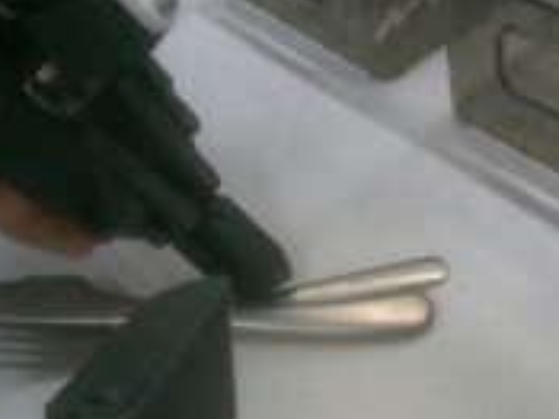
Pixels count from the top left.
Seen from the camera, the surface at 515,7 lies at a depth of 242 mm.
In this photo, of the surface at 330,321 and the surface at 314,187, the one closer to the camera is the surface at 330,321.
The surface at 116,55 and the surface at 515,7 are 135 mm apart.
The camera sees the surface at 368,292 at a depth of 265 mm.
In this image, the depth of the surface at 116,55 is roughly 208 mm.
